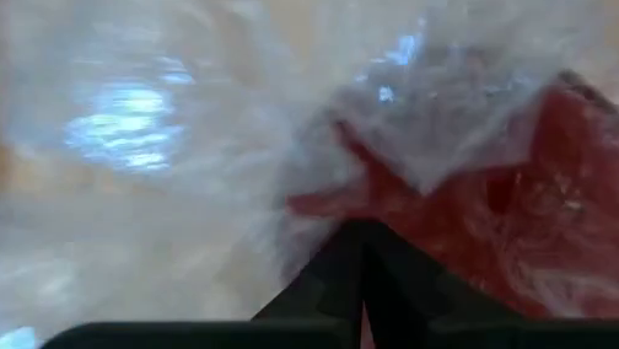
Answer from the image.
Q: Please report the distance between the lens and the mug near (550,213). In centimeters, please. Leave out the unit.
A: 17.3
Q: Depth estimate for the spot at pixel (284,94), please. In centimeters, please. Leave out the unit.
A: 20.8
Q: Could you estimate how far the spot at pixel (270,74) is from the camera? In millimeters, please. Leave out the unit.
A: 209
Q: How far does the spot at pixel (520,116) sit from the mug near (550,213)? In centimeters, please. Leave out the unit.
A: 4.6
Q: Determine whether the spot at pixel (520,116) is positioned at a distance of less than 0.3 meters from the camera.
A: yes
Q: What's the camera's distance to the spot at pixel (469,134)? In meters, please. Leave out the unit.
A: 0.184
